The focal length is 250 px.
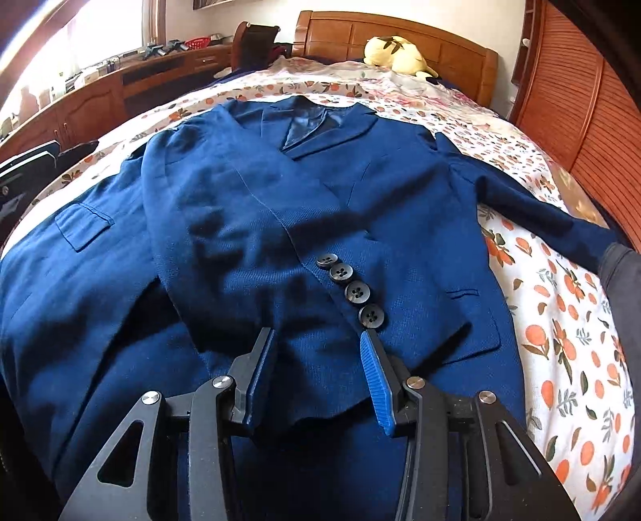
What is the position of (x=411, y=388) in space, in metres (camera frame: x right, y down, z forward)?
(0.029, 0.037, 0.069)

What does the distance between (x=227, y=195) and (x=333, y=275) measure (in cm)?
9.9

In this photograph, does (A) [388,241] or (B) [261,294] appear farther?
(A) [388,241]

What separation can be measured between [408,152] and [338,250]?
215 mm

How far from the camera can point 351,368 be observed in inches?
4.03

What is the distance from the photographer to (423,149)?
0.27 meters

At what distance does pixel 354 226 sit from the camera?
0.15 meters

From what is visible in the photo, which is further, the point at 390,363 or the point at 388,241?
the point at 388,241

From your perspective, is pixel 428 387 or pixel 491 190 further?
pixel 491 190

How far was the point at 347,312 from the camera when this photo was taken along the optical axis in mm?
114

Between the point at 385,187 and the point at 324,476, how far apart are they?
0.684 feet

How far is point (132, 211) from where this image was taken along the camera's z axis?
0.16 m

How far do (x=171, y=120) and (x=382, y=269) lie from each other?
0.52 metres

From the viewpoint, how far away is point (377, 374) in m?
0.08

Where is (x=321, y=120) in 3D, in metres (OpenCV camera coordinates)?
(0.001, -0.239, 0.336)

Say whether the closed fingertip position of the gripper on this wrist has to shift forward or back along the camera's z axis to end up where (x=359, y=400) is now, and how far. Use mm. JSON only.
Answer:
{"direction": "back", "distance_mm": 36}

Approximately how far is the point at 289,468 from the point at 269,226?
0.400ft

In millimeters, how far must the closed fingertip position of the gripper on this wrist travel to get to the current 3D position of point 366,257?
51

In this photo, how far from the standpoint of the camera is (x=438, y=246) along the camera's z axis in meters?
0.16

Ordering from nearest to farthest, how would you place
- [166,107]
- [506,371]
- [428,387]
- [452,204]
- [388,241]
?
1. [428,387]
2. [506,371]
3. [388,241]
4. [452,204]
5. [166,107]

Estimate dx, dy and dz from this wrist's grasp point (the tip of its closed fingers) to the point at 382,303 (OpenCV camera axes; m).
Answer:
(0.029, -0.021, -0.011)

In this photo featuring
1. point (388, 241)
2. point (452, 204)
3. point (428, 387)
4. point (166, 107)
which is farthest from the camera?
point (166, 107)

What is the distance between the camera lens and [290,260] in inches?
5.06

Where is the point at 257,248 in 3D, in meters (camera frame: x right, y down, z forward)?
(-0.034, -0.013, 0.128)

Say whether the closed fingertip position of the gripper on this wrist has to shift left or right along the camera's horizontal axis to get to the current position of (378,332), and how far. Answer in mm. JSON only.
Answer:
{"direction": "right", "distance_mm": 25}

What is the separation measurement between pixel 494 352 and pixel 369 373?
7.4 cm

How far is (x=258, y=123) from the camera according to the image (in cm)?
32.3
